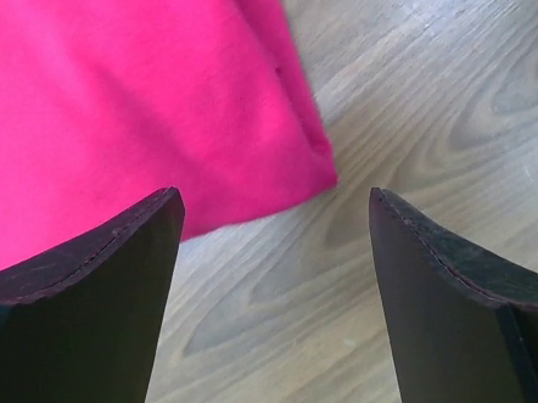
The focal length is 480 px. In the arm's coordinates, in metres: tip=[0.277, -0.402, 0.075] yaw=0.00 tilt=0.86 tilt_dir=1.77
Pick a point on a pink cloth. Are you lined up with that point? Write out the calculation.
Pink cloth: at (99, 56)
Going straight down, the gripper lands at: (301, 181)
Offset right in the image ~ -0.077 m
Offset up in the image ~ 0.050 m
Image right, in the arm's axes = (cos(yaw), sin(yaw)) = (cos(0.00), sin(0.00)) = (1.000, 0.000)
Image up, in the arm's axes = (-sin(yaw), cos(yaw)) = (0.000, 1.000)
Move = offset right * image right + offset up * image up = -0.077 * (1.000, 0.000) + 0.050 * (0.000, 1.000) = (-0.077, 0.050) m
Target = tip + move = (0.277, -0.402) + (-0.077, 0.050) = (0.200, -0.352) m
Length of the move = sqrt((-0.077)**2 + 0.050**2) = 0.092 m
Lined up (within 0.02 m)? 0.092 >= 0.02, so no
